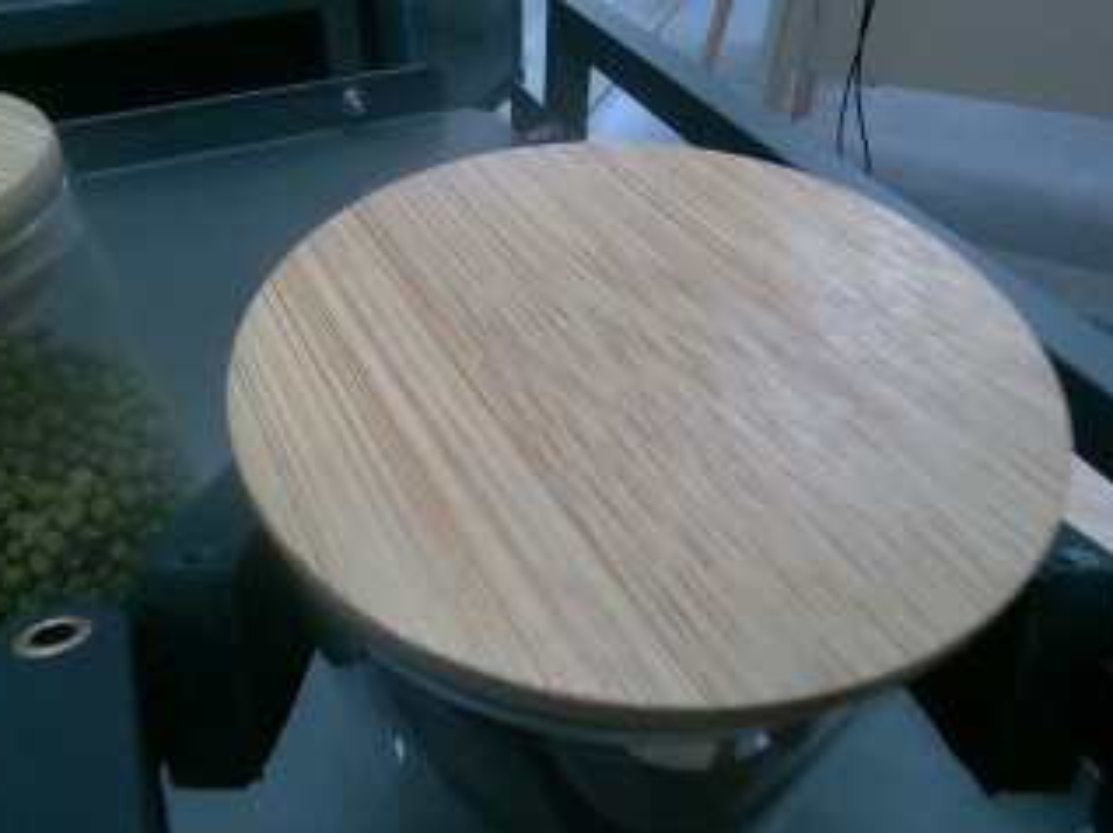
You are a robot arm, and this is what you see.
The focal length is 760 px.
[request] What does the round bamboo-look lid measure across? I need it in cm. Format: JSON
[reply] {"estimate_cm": 5.5}
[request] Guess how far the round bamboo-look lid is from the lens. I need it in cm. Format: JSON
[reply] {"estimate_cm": 5.1}
